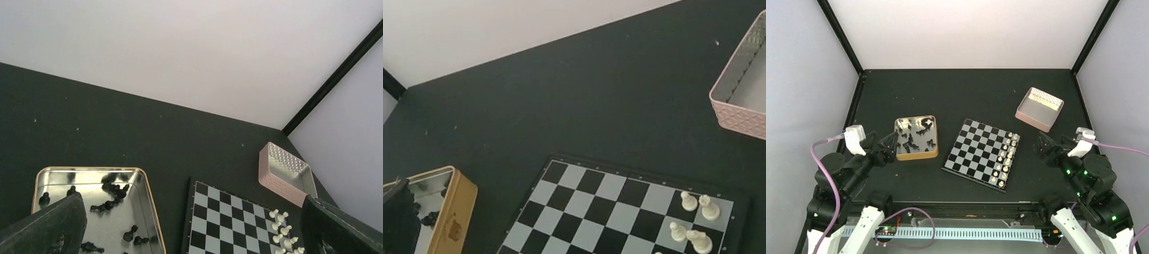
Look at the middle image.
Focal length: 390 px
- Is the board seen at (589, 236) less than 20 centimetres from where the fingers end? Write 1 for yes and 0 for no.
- 0
